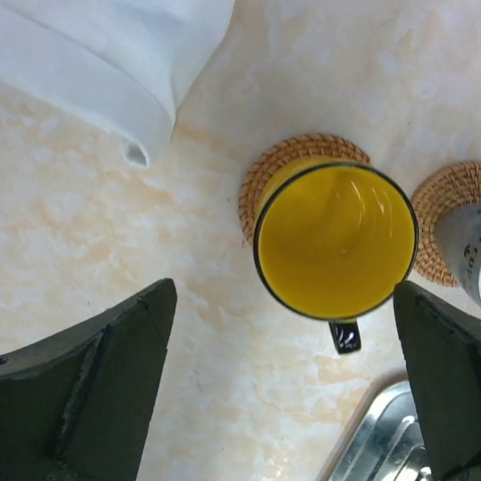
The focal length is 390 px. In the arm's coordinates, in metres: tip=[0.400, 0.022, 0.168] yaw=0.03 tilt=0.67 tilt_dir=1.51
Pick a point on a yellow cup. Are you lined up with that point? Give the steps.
Yellow cup: at (333, 241)
Going straight down, the gripper lands at: (273, 229)
Gap right in the picture ≈ 0.045 m
Gap up in the picture ≈ -0.010 m
Picture right, in the arm's axes = (cos(yaw), sin(yaw)) = (cos(0.03), sin(0.03)) = (1.000, 0.030)
Picture up, in the arm's axes = (-sin(yaw), cos(yaw)) = (-0.030, 1.000)
Move = gap right * picture right + gap up * picture up = 0.045 * (1.000, 0.030) + (-0.010) * (-0.030, 1.000) = (0.045, -0.009) m
New position = tip + move = (0.400, 0.022) + (0.045, -0.009) = (0.445, 0.013) m
Distance to move = sqrt(0.045^2 + (-0.009)^2) = 0.046 m
Lined up (within 0.02 m)? 0.046 >= 0.02, so no
